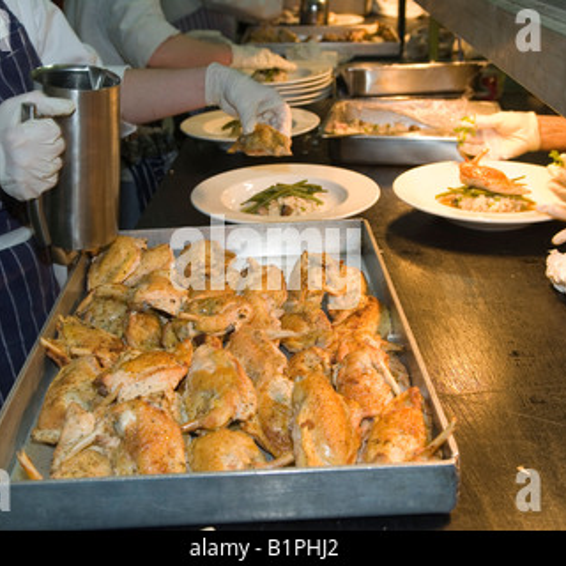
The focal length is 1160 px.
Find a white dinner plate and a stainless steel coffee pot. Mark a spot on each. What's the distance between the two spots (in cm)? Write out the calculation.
White dinner plate: at (267, 175), depth: about 182.4 cm
Stainless steel coffee pot: at (82, 161), depth: about 132.2 cm
Offset in the image plane: about 21.5 cm
Depth offset = 182.4 - 132.2 = 50.2 cm
Total distance = sqrt(offset in the image plane^2 + depth offset^2) = sqrt(21.5^2 + 50.2^2) = 54.6 cm
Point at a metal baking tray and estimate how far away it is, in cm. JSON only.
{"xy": [213, 485], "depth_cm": 104.3}
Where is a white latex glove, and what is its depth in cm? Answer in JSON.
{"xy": [13, 147], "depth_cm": 128.5}
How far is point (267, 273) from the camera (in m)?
1.429
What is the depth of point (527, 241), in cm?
159.3
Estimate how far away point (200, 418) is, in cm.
115.3
